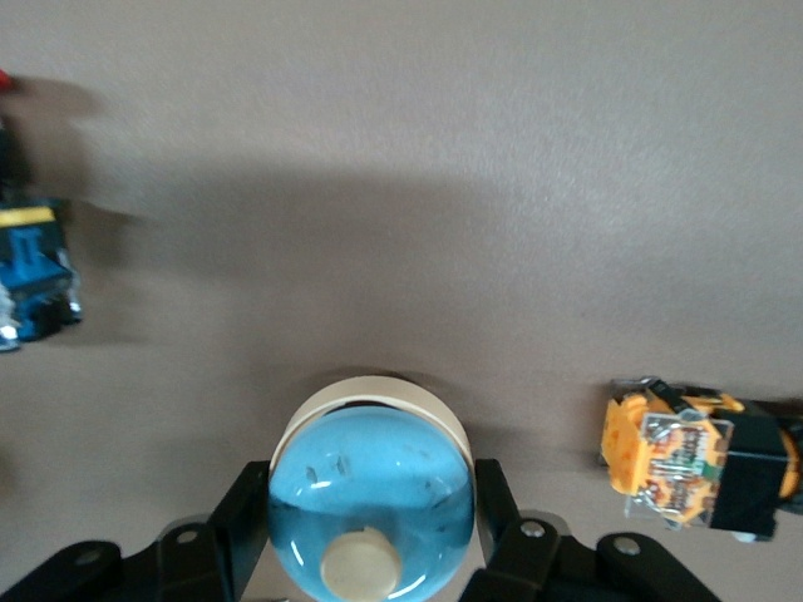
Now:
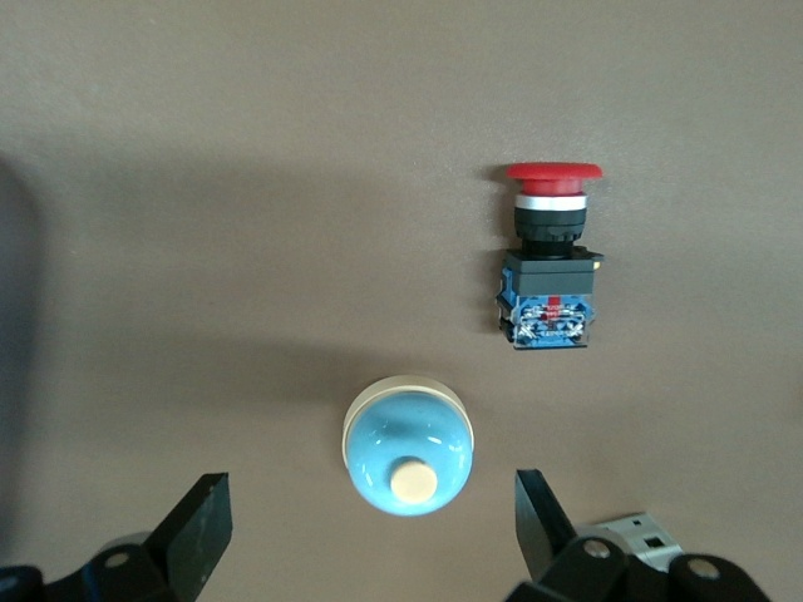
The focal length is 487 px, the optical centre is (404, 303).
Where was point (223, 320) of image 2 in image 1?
out of view
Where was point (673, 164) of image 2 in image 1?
[190, 59]
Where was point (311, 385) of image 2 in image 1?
out of view
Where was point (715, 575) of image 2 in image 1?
on the gripper
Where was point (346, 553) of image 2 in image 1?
out of view
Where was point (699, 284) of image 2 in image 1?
[280, 250]
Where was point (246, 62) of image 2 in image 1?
out of view
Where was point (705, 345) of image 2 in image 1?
[314, 348]
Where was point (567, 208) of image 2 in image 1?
out of view
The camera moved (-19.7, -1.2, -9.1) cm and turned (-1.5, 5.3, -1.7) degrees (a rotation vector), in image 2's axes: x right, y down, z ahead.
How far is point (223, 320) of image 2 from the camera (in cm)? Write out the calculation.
Same point in image 1: out of view, so can't triangulate
Estimated depth: about 22.7 cm
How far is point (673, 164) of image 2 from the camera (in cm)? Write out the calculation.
Same point in image 1: (190, 59)
Lens distortion: small
With the camera's turn undone = (190, 59) rotated by (1.5, -5.3, 1.7) degrees = (138, 24)
Disparity in x = 138 - 673 = -535 px
Pixels from centre = 138 - 404 = -266 px
Depth = (focal length * move right - pixels from centre * move ahead) / disparity = (487 * (-19.7) - (-266) * (-9.1)) / (-535) = (-9593.9 - 2420.6) / (-535) = -12014.5 / (-535) = 22.5 cm
